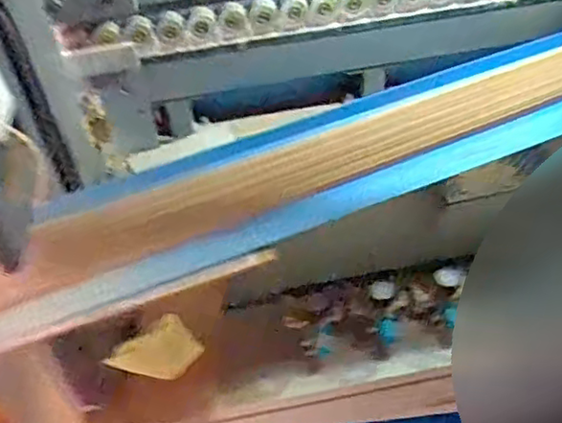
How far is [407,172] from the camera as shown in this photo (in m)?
0.996

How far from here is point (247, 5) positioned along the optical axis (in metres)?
1.231

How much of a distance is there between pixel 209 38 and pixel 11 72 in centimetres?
47.6

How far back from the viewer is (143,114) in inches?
53.63

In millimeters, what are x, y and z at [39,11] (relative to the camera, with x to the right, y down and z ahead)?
(-405, -336, 1126)

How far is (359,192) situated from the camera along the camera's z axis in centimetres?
96.9

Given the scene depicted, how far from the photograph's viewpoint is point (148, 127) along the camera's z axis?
1.385 meters

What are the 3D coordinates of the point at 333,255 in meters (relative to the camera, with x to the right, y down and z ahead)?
(0.107, 0.089, 1.340)

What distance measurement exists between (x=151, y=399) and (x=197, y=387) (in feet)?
0.234

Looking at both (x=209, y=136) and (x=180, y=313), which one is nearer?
(x=180, y=313)

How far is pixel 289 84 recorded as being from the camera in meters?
1.403

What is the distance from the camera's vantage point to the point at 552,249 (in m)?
1.095

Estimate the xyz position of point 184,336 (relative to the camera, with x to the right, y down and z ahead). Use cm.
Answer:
(-15.5, 19.9, 106.9)

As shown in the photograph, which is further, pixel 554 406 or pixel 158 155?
pixel 158 155

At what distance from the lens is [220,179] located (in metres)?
1.000

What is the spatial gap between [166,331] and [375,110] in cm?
49.1

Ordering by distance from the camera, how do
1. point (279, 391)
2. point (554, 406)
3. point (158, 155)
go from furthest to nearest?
point (158, 155) → point (554, 406) → point (279, 391)

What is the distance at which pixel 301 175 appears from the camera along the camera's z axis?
39.50 inches

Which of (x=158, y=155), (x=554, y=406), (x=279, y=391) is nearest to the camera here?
(x=279, y=391)

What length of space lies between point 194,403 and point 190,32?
0.678 meters

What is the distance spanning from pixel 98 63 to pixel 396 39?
0.599 meters

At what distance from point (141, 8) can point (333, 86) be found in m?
0.438
